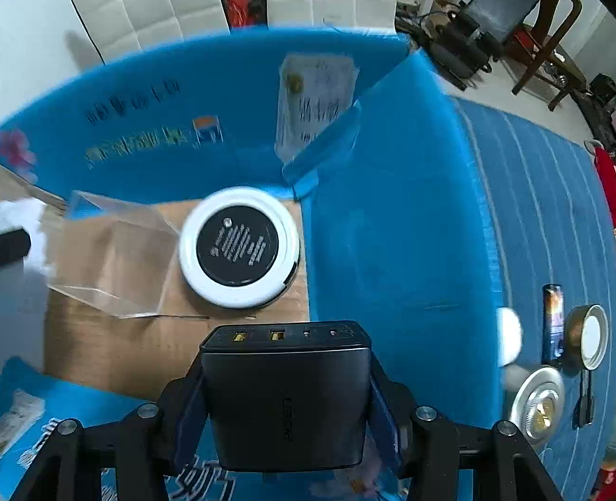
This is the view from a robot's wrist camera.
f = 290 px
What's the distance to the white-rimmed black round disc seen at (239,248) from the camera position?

The white-rimmed black round disc seen at (239,248) sits 16.2 centimetres from the camera.

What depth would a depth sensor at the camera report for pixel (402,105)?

From where the picture was taken, pixel (402,105) is about 12.1 centimetres away.

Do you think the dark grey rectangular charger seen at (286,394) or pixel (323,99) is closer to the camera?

Of pixel (323,99) and the dark grey rectangular charger seen at (286,394), the one nearer the lens is the dark grey rectangular charger seen at (286,394).

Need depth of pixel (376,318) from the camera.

From the viewpoint of this photo, pixel (376,318) is 13.5 centimetres away.

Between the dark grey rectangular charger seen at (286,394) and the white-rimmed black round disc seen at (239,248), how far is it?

The straight-line distance between the white-rimmed black round disc seen at (239,248) and the dark grey rectangular charger seen at (286,394) is 9.6 centimetres.

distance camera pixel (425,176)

From the lens, pixel (425,176) is about 11.2 centimetres away.

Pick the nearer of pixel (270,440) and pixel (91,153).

Depth-wise, of pixel (270,440) and pixel (91,153), the nearer is pixel (270,440).

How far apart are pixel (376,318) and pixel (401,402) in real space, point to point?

Measured point to point, pixel (376,318) and pixel (401,402) are 6.0 centimetres apart.

